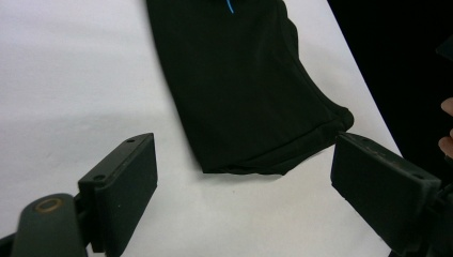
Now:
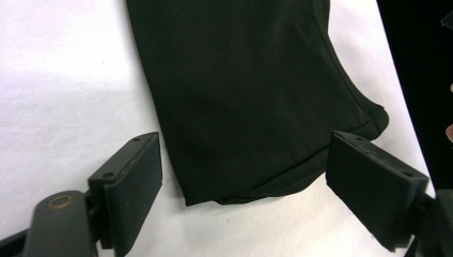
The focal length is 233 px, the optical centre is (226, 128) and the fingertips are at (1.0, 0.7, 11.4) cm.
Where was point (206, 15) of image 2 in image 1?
[207, 47]
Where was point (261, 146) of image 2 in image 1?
[253, 132]
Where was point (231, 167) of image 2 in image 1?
[233, 146]
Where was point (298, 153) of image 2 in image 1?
[281, 138]
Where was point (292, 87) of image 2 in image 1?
[272, 94]
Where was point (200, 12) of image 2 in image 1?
[203, 46]
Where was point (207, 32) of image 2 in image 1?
[209, 58]
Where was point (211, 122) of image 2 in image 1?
[216, 116]
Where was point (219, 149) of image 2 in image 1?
[223, 134]
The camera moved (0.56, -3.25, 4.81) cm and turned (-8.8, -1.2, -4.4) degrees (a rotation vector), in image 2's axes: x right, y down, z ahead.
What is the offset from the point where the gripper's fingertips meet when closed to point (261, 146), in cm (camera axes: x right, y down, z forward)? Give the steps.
In image 1: (253, 132)
Lens distortion: small
Corrected for the turn = (253, 132) rotated by (8.8, 1.2, 4.4) degrees = (259, 98)
Shift in y = 98 - 146 = -48 px
Pixels from centre = 98 - 128 = -30 px
Depth = (focal length * move down - pixels from centre * move ahead) / shift = (233 * (-3.25) - (-30) * 4.81) / (-48) = (-757.25 - (-144.3)) / (-48) = -612.95 / (-48) = 12.8 cm
Right of the camera = (x - centre x) * depth / focal length = (261 - 226) * 12.8 / 233 = 1.9 cm
Down from the camera = (y - centre y) * depth / focal length = (146 - 128) * 12.8 / 233 = 1.0 cm
From the fingertips = (right, down, depth) - fingertips = (1.9, 1.0, 12.8) - (1.0, 0.7, 11.4) = (0.9, 0.3, 1.4) cm
If I closed now, would that point be between the fingertips? maybe
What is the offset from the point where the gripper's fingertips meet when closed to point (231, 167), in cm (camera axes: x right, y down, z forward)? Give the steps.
In image 1: (233, 146)
Lens distortion: small
Corrected for the turn = (233, 146) rotated by (8.8, 1.2, 4.4) degrees = (238, 111)
Shift in y = 111 - 167 = -56 px
Pixels from centre = 111 - 128 = -17 px
Depth = (focal length * move down - pixels from centre * move ahead) / shift = (233 * (-3.25) - (-17) * 4.81) / (-56) = (-757.25 - (-81.77)) / (-56) = -675.48 / (-56) = 12.1 cm
Right of the camera = (x - centre x) * depth / focal length = (231 - 226) * 12.1 / 233 = 0.3 cm
Down from the camera = (y - centre y) * depth / focal length = (167 - 128) * 12.1 / 233 = 2.0 cm
From the fingertips = (right, down, depth) - fingertips = (0.3, 2.0, 12.1) - (1.0, 0.7, 11.4) = (-0.7, 1.3, 0.7) cm
If I closed now, would that point be between the fingertips? maybe
